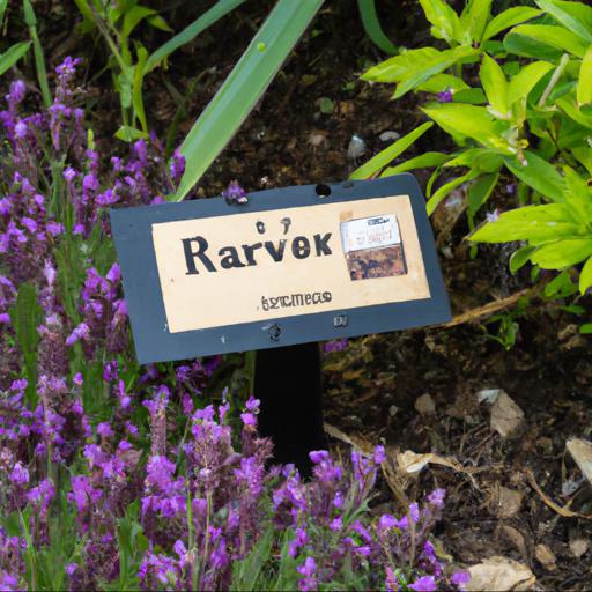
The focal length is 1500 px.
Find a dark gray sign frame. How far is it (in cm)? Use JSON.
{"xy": [272, 328], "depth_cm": 67.7}
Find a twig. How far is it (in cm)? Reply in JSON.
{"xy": [488, 309], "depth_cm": 82.0}
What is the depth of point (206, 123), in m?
0.753
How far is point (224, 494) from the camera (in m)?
0.612
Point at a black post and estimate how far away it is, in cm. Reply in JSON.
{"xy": [291, 401], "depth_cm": 73.4}
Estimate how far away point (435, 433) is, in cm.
80.8
